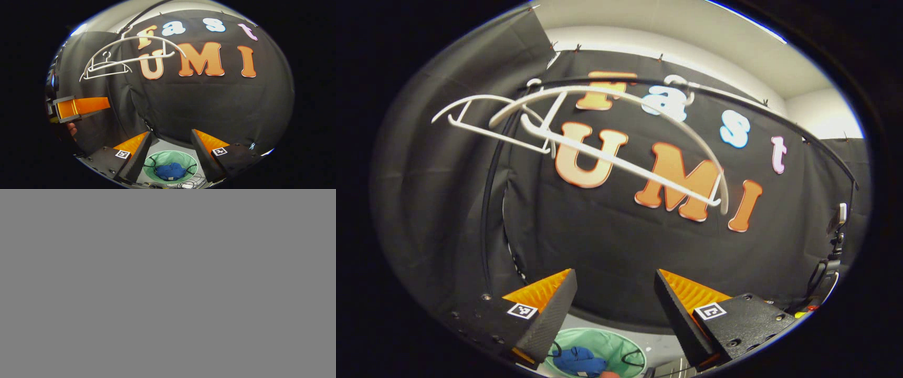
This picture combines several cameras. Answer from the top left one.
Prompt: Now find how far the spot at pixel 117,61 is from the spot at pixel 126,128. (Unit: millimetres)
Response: 802 millimetres

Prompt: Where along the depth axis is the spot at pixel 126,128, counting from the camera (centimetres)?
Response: Somewhere near 76.2 centimetres.

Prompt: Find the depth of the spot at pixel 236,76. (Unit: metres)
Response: About 0.462 metres.

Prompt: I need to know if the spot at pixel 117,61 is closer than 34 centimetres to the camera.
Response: No

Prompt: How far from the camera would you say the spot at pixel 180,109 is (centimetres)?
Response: Around 69.2 centimetres.

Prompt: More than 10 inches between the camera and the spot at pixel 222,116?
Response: Yes

